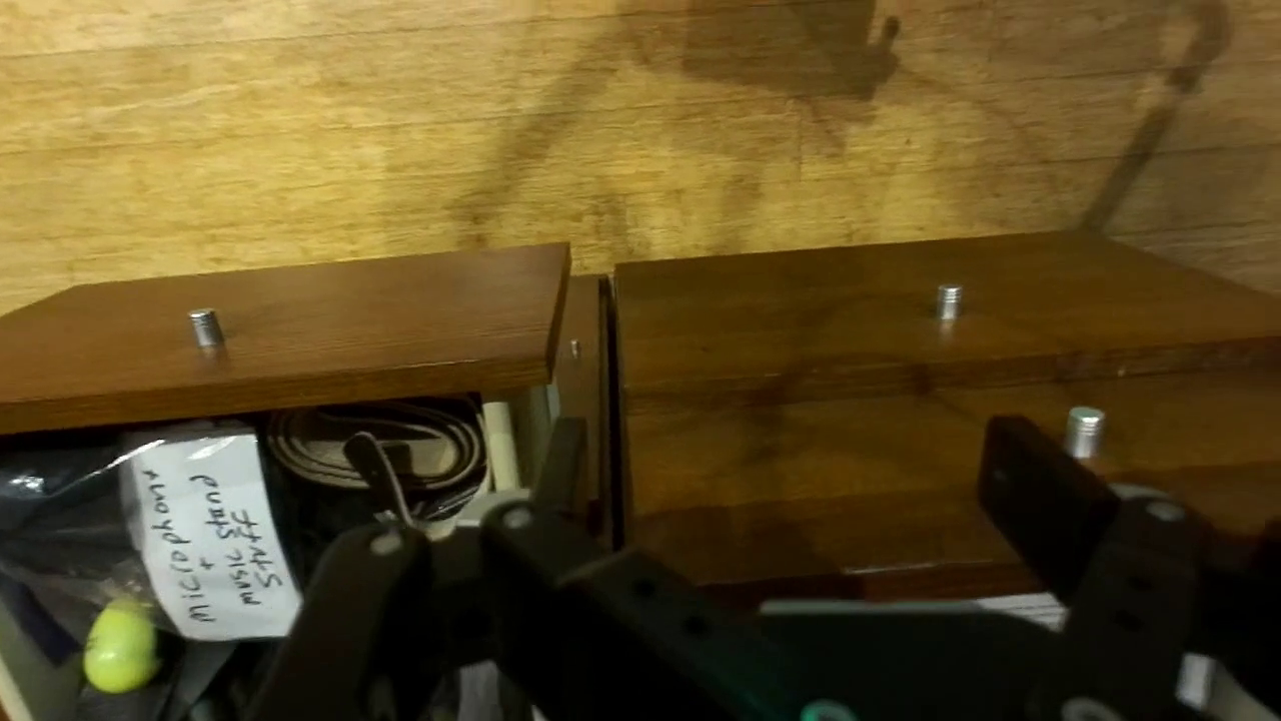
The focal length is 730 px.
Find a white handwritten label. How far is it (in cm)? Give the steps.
Pixel: (206, 541)
Edges: (142, 559), (273, 523)
Size in the image = √((273 - 142)² + (559 - 523)²) = 136 px
Actual size ≈ 7.5 cm
Distance = focal length · actual size / size in the image = 730 · 7.5 / 136 = 40.3 cm
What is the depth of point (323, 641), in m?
0.09
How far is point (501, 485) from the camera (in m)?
0.37
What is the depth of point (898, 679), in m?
0.09
